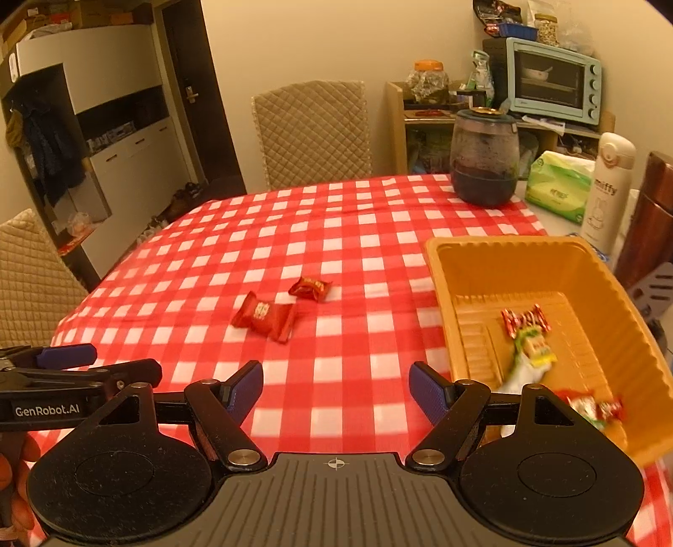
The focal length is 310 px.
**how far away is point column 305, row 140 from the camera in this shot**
Approx. 1.093 metres

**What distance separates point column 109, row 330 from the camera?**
Approx. 0.383 metres

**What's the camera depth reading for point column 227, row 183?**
Approx. 2.962 metres

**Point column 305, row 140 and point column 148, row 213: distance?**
Approx. 1.914 metres

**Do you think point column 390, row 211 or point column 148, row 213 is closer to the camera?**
Point column 390, row 211

